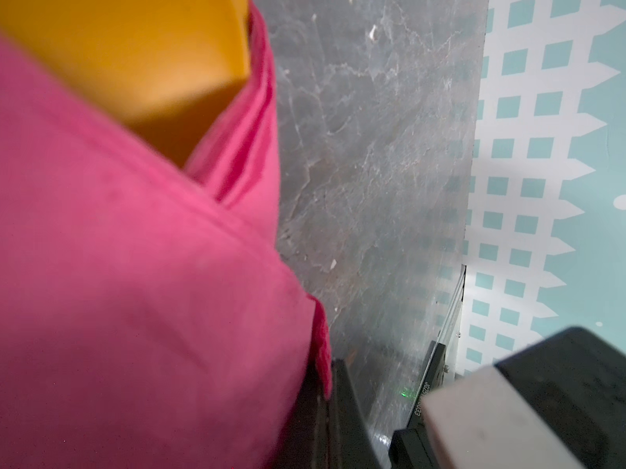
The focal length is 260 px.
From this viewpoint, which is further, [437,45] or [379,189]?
[437,45]

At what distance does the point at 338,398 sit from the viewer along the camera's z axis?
7.3cm

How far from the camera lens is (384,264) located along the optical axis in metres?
0.158

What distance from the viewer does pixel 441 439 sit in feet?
0.184

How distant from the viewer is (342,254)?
0.116 metres

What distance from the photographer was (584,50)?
1.095 ft

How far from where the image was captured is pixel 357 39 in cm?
10.2

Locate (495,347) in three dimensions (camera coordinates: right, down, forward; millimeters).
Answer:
(384, 221, 539)

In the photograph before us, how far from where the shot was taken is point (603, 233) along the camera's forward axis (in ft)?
1.240

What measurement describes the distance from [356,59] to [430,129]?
124 millimetres

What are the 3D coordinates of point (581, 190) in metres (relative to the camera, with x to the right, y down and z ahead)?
(0.412, -0.063, 0.379)

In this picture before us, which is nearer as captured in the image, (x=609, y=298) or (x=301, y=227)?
(x=301, y=227)

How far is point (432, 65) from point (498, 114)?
12.93 inches

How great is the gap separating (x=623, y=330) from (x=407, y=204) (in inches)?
20.30

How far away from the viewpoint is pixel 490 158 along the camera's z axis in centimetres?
43.9

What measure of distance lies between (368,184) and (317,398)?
88 millimetres

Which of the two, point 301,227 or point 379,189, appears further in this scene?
point 379,189
